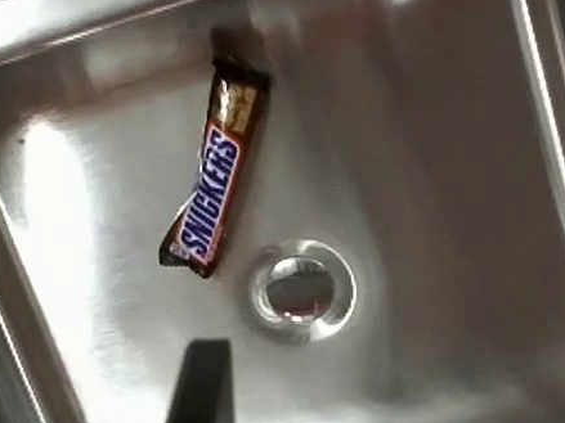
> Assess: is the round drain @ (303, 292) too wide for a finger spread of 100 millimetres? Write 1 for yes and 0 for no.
0
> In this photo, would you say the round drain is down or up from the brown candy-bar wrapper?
down
